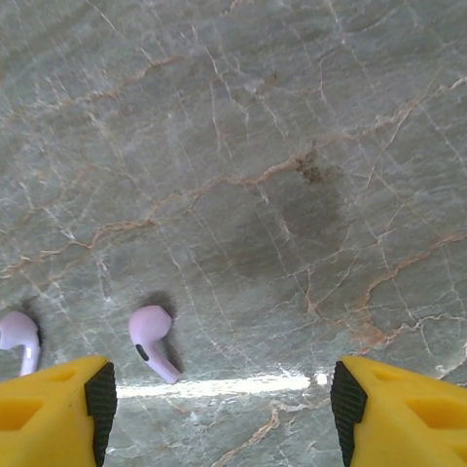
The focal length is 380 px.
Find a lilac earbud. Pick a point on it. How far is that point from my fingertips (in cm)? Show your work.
Where the fingertips would meet: pixel (223, 373), depth ≈ 9.3 cm
Lilac earbud: pixel (150, 321), depth ≈ 14.4 cm
Forward = object depth − fingertip depth = 14.4 − 9.3 = 5.1 cm
Right of the fingertips ≈ -2.7 cm
Down from the fingertips ≈ -0.1 cm
Straight-line distance = √(forward² + right² + down²) = √(5.1² + (-2.7)² + (-0.1)²) = 5.8 cm
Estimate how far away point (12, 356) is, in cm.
17.1
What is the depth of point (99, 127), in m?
0.154
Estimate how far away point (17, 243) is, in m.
0.166
